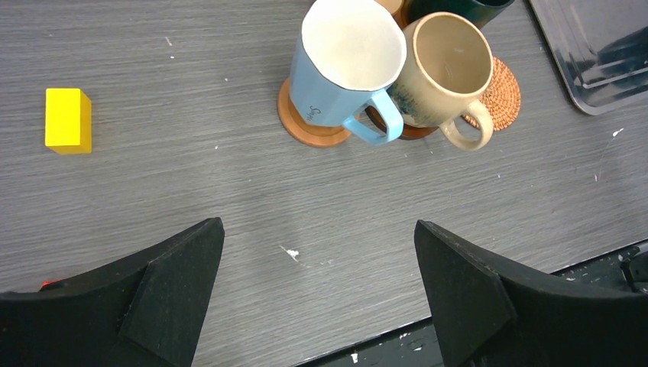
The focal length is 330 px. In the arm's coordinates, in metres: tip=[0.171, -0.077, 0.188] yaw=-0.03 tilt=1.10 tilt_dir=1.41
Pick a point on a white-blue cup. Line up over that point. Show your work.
White-blue cup: at (349, 56)
Going straight down, the gripper lands at: (273, 241)
Offset right in the picture ≈ 0.038 m
Offset up in the picture ≈ 0.129 m
Picture right, in the arm's axes = (cos(yaw), sin(yaw)) = (cos(-0.03), sin(-0.03)) = (1.000, -0.030)
Picture up, in the arm's axes = (-sin(yaw), cos(yaw)) = (0.030, 1.000)
Move = offset right × picture right + offset up × picture up = 0.038 × (1.000, -0.030) + 0.129 × (0.030, 1.000) = (0.042, 0.128) m
New position = tip + move = (0.171, -0.077) + (0.042, 0.128) = (0.213, 0.051) m
Length of the move = √(0.042² + 0.128²) = 0.135 m
Lined up before moving (within 0.02 m)? 0.135 ≥ 0.02, so no
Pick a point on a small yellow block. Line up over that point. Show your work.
Small yellow block: at (68, 105)
Going straight down, the gripper lands at: (273, 241)
Offset right in the picture ≈ -0.178 m
Offset up in the picture ≈ 0.108 m
Picture right, in the arm's axes = (cos(yaw), sin(yaw)) = (cos(-0.03), sin(-0.03)) = (1.000, -0.030)
Picture up, in the arm's axes = (-sin(yaw), cos(yaw)) = (0.030, 1.000)
Move = offset right × picture right + offset up × picture up = -0.178 × (1.000, -0.030) + 0.108 × (0.030, 1.000) = (-0.175, 0.113) m
New position = tip + move = (0.171, -0.077) + (-0.175, 0.113) = (-0.004, 0.036) m
Length of the move = √((-0.175)² + 0.113²) = 0.208 m
Lined up before moving (within 0.02 m)? 0.208 ≥ 0.02, so no
